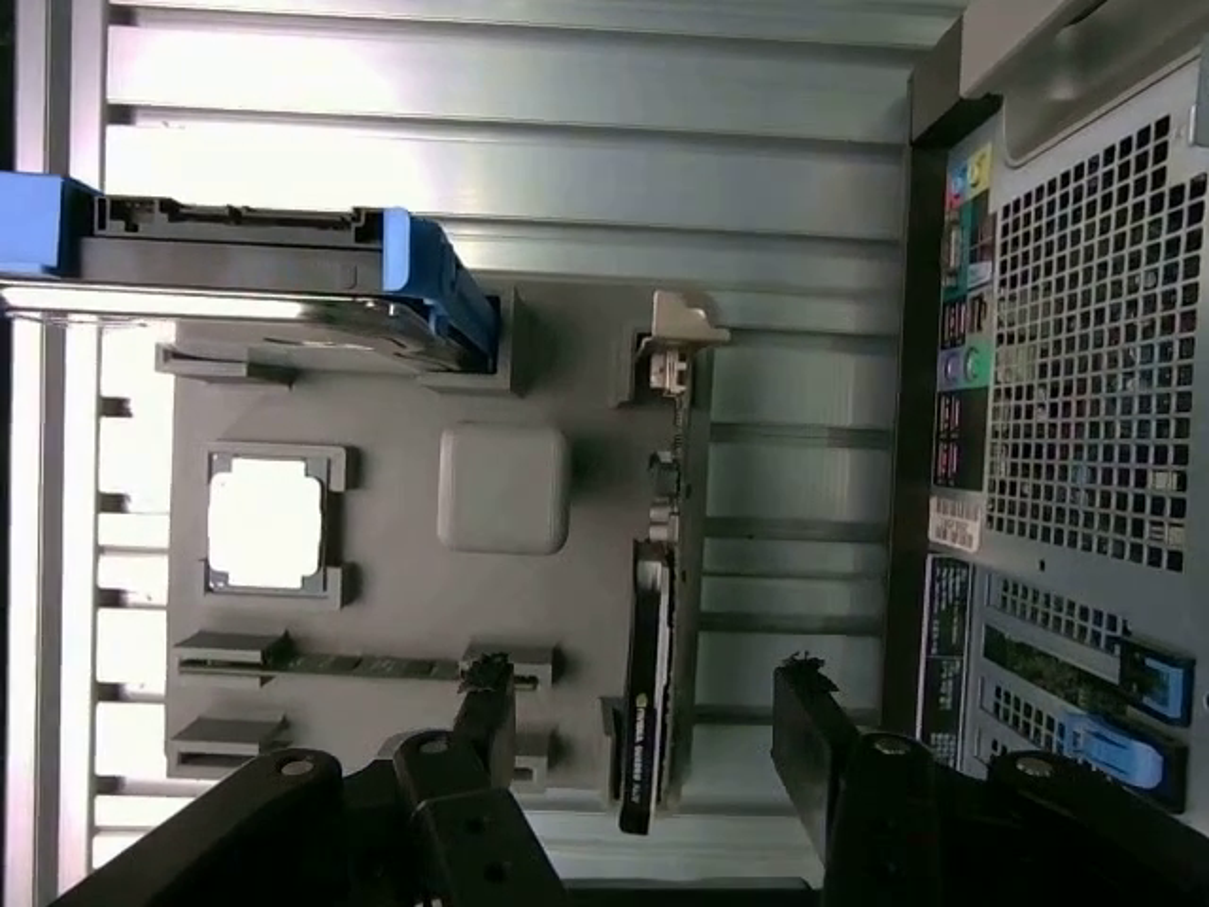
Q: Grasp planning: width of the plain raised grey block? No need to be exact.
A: Approximately 3 centimeters.
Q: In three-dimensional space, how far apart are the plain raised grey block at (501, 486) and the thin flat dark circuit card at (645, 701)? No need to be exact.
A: Approximately 10 centimeters.
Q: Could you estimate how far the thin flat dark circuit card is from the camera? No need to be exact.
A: Approximately 23 centimeters.
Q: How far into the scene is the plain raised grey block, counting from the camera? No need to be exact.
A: Approximately 16 centimeters.
